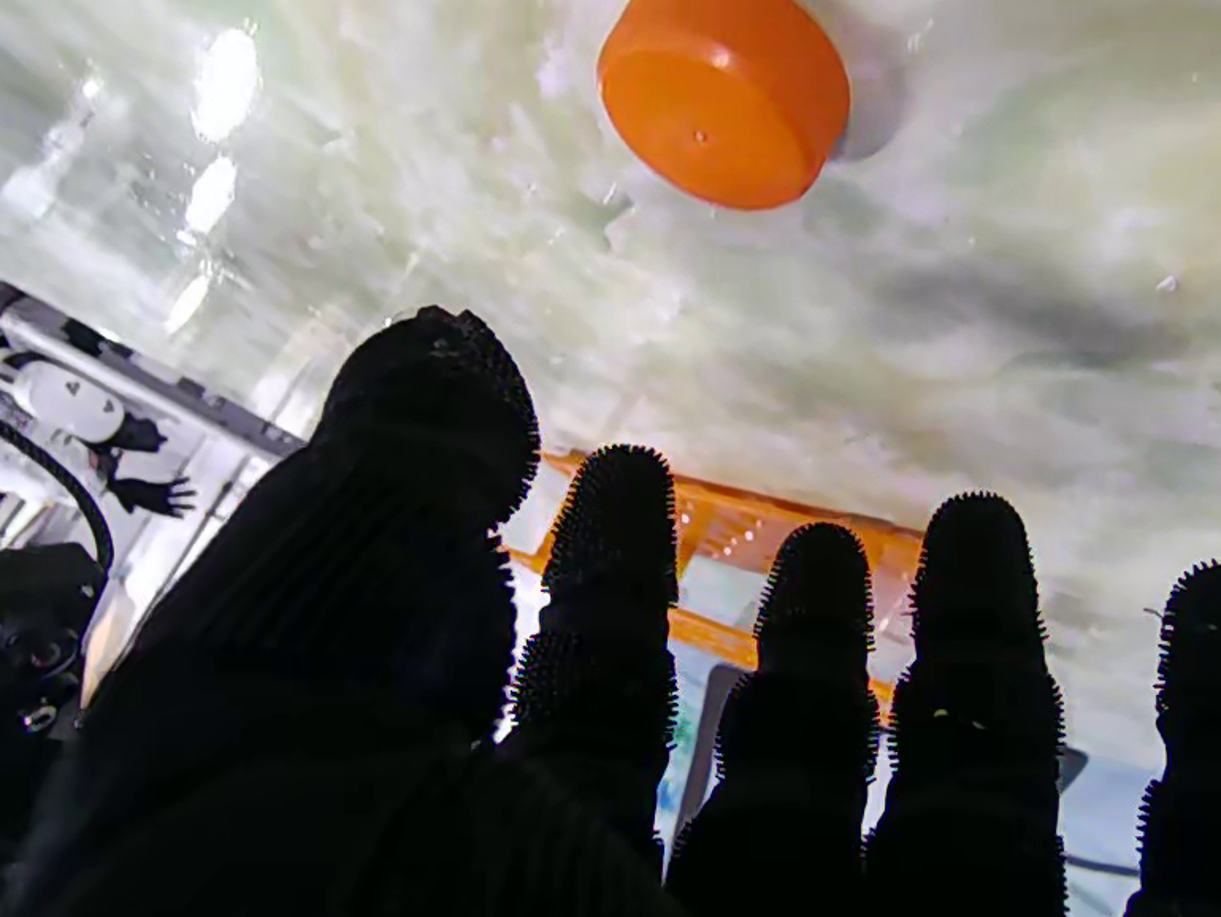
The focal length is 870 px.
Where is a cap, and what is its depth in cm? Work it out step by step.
Position in the image: (723, 83)
Endpoints: (619, 18), (833, 151)
Size in pixels = √((833 - 619)² + (151 - 18)²) = 252 px
Real size ≈ 3.4 cm
Distance = focal length · real size / size in pixels = 870 · 3.4 / 252 = 11.7 cm
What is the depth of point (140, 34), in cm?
20.0
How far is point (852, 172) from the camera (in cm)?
13.9
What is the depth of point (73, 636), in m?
0.261
